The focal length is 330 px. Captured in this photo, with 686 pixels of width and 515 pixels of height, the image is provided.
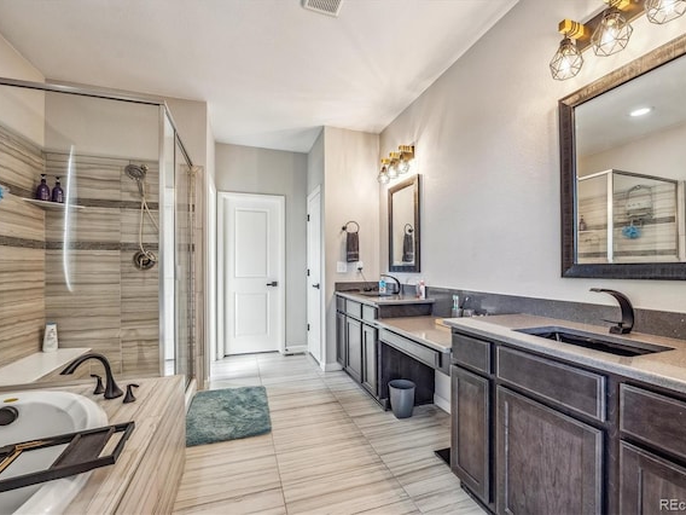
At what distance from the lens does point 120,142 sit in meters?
2.85

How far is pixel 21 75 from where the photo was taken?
264 centimetres

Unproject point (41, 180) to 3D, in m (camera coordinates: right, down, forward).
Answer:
(-2.38, -0.61, 2.67)

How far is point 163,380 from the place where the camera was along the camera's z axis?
194 cm

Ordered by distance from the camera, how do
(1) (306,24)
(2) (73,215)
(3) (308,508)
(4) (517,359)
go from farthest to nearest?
(2) (73,215), (1) (306,24), (3) (308,508), (4) (517,359)

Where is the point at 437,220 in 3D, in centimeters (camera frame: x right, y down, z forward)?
(83, -32, 285)

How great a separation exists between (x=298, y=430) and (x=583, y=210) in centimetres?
232

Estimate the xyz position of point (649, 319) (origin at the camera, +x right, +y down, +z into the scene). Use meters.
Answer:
(1.30, 0.26, 1.37)

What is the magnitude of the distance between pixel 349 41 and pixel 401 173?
1.29 meters

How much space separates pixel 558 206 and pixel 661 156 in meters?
0.48

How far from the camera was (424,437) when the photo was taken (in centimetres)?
233

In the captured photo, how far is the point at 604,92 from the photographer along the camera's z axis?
61.1 inches

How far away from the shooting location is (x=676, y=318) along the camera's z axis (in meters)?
1.28

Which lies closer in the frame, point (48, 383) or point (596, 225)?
point (596, 225)

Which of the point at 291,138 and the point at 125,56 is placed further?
the point at 291,138

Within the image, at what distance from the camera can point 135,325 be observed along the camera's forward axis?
2767mm

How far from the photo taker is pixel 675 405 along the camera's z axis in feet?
2.83

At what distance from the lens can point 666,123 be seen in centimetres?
132

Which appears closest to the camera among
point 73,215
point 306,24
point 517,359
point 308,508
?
point 517,359

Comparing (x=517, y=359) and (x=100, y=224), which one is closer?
(x=517, y=359)

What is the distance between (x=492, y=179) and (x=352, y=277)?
6.58 ft

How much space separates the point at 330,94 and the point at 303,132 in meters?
0.96

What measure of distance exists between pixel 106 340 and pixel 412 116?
134 inches
